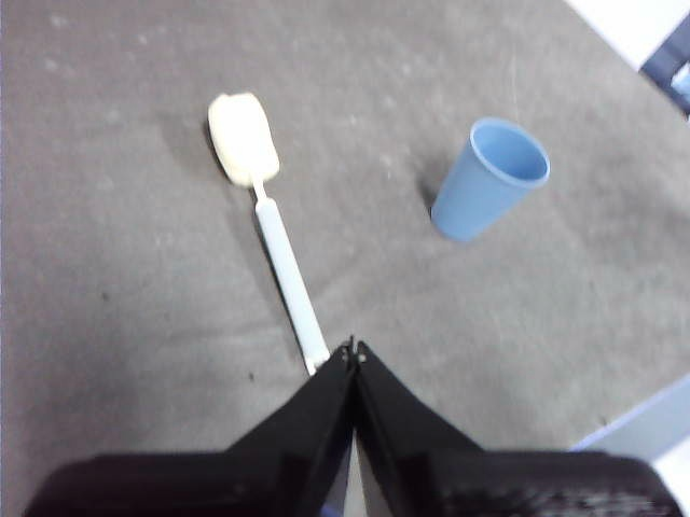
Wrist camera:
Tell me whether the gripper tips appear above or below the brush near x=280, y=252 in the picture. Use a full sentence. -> In the picture, the gripper tips are below the brush near x=280, y=252.
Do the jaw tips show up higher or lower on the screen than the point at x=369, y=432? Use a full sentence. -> In the photo, the jaw tips appear higher than the point at x=369, y=432.
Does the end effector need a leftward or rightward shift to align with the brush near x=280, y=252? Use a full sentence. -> Aligning the TCP with the brush near x=280, y=252 requires a shift to the left.
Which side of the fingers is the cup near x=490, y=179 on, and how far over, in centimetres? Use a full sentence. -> Seen from the wrist camera, the cup near x=490, y=179 is offset from the fingertips by 11.9 centimeters to the right.
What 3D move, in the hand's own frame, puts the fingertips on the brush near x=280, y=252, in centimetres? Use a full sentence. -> In the end effector's own frame, reaching the brush near x=280, y=252 takes a move of 6.1 centimeters to the left, 6.7 centimeters down and 27.2 centimeters forward.
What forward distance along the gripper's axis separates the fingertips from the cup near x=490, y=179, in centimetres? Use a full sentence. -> Only counting the approach direction, the cup near x=490, y=179 is forward of the fingertip plane by 31.1 centimeters.
